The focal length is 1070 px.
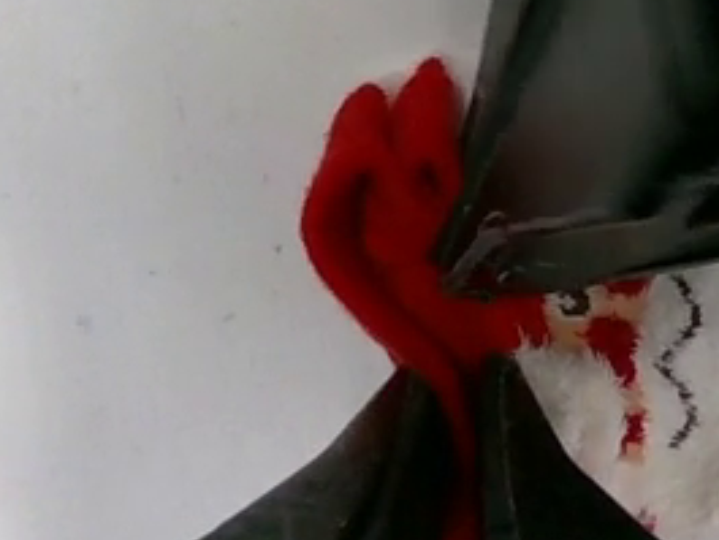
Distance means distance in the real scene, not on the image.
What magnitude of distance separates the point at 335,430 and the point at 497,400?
0.151ft

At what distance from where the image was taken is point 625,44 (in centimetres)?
6.9

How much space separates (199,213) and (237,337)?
0.020 metres

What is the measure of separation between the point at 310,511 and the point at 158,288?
0.073 m

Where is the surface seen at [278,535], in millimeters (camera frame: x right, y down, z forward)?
(-6, 22, 89)

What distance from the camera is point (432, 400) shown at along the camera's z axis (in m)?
0.140

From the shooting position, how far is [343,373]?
0.163 m

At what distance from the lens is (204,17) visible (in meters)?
0.148

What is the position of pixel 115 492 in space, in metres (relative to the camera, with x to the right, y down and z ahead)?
(-0.038, 0.035, 0.173)

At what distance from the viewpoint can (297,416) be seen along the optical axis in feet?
0.544

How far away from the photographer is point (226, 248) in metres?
0.158

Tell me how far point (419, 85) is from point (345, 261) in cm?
2.6

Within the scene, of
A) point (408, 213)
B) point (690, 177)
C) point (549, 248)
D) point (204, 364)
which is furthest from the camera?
point (204, 364)

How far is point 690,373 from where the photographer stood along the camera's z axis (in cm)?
15.6

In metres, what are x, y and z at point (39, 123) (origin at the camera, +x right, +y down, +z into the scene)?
(-0.044, -0.020, 0.154)

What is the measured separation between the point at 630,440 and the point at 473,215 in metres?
0.056

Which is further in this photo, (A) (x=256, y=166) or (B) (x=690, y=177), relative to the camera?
(A) (x=256, y=166)

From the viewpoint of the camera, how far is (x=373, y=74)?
14.8 centimetres

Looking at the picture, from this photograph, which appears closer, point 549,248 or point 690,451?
point 549,248

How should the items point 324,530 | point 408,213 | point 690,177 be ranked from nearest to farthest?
point 690,177, point 324,530, point 408,213

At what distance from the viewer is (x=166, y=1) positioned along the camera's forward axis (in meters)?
0.147

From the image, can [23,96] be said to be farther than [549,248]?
Yes
